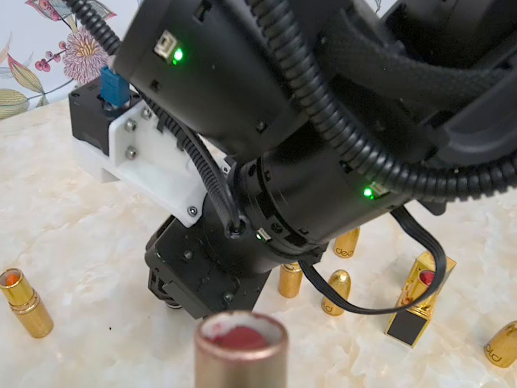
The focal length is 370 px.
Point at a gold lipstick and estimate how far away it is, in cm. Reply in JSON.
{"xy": [25, 300], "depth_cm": 25.9}
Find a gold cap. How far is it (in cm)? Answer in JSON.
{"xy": [513, 338], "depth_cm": 25.9}
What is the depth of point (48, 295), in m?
0.312
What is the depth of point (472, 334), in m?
0.293
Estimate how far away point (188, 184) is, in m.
0.204
